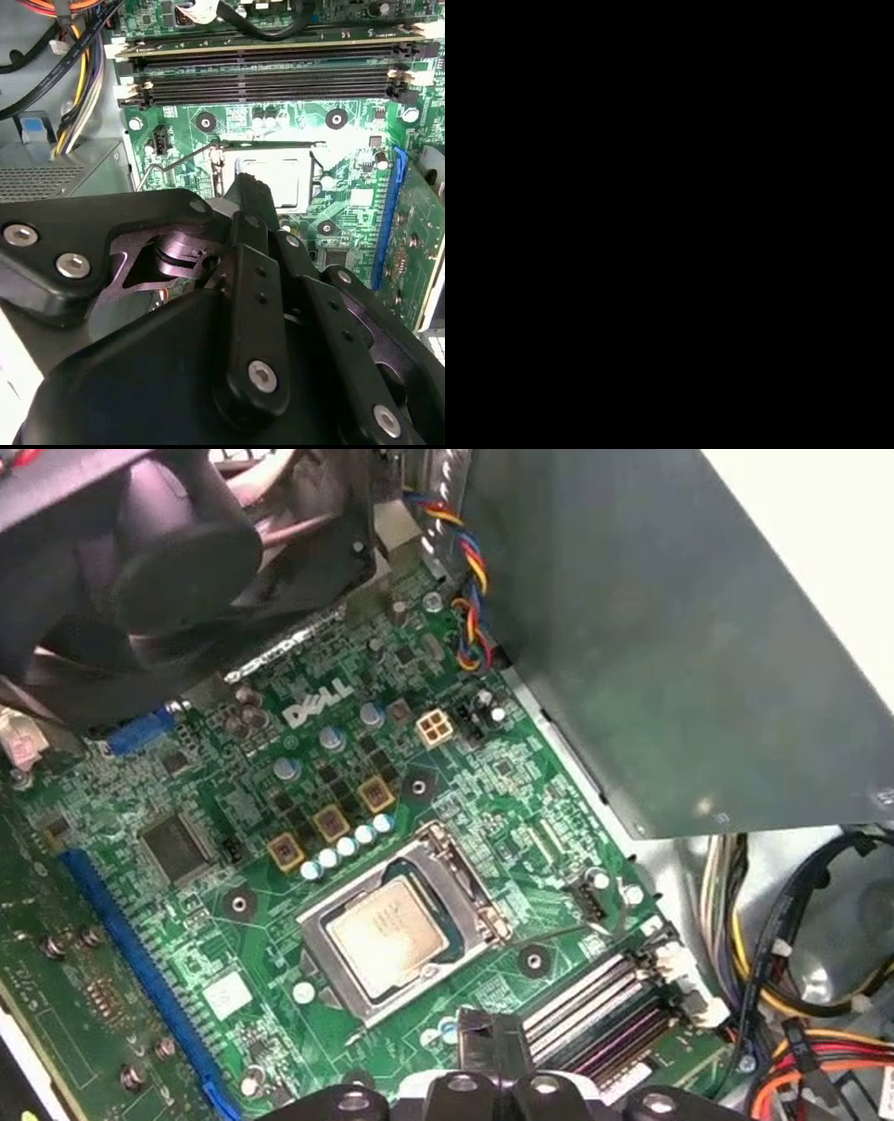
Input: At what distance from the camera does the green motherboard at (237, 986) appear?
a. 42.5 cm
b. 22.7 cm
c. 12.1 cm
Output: b
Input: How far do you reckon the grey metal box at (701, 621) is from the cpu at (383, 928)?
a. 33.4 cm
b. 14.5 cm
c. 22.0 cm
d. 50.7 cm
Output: b
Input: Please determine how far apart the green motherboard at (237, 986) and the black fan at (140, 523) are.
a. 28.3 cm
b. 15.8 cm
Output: b
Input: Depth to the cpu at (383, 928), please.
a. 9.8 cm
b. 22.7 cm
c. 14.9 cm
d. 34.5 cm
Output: b
